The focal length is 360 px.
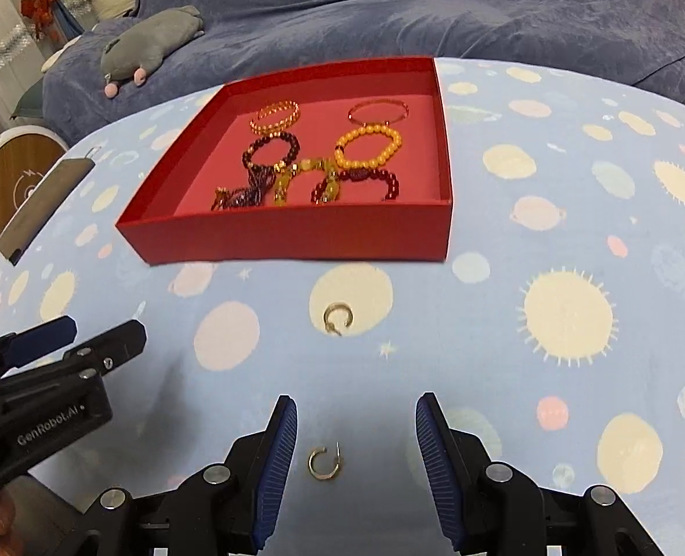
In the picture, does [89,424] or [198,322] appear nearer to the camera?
[89,424]

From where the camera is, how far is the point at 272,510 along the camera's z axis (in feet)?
0.24

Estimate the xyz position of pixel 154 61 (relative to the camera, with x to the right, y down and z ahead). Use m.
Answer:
(-0.603, -0.715, 0.891)

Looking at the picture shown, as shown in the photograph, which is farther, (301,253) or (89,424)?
(301,253)

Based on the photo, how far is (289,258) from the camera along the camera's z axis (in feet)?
0.80

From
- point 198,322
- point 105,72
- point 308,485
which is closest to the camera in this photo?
point 308,485

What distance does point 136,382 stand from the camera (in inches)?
8.45

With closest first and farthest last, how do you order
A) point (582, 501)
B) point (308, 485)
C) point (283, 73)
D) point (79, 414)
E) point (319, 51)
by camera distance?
point (582, 501)
point (79, 414)
point (308, 485)
point (283, 73)
point (319, 51)

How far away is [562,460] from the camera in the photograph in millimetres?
140

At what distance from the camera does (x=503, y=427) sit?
0.16 meters

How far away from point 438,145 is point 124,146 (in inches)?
18.64

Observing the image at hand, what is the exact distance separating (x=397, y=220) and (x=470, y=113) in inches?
8.28

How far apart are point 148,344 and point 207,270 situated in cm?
7.1

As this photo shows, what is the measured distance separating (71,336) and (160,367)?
0.07 meters

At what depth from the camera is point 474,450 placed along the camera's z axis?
3.26 inches

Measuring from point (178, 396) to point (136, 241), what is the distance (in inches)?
5.00

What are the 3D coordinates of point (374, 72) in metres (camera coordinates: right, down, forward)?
(0.033, -0.223, 0.342)

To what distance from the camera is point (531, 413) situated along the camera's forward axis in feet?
0.52

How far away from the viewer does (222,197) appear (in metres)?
0.29

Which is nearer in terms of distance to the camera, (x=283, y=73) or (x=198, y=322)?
(x=198, y=322)

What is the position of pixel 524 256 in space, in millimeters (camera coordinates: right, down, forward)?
(119, -16, 215)

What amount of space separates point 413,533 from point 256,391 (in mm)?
116

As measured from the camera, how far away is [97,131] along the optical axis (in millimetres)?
590
